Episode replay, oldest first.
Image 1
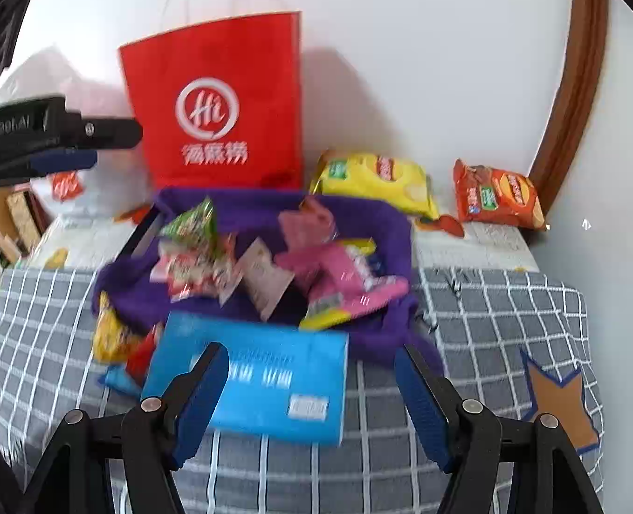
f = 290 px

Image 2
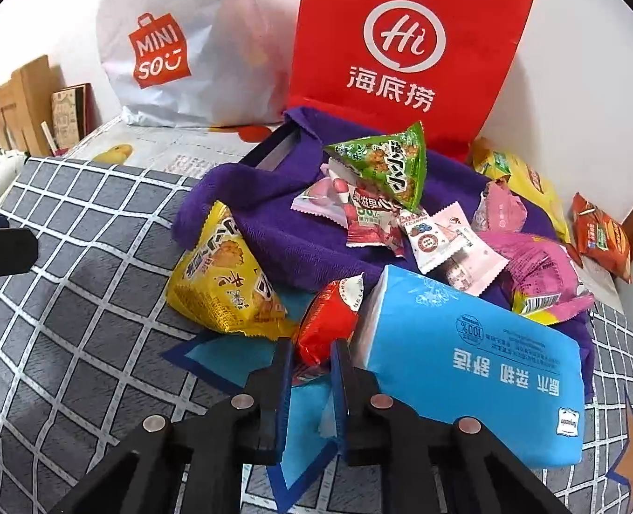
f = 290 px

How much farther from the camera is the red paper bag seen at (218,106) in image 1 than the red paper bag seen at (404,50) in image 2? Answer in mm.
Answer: 73
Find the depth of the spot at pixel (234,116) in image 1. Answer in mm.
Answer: 311
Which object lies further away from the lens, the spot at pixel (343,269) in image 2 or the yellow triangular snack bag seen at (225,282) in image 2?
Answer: spot at pixel (343,269) in image 2
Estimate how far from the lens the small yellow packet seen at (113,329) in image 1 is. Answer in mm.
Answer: 216
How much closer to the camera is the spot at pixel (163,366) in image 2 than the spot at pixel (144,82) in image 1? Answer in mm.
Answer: 127
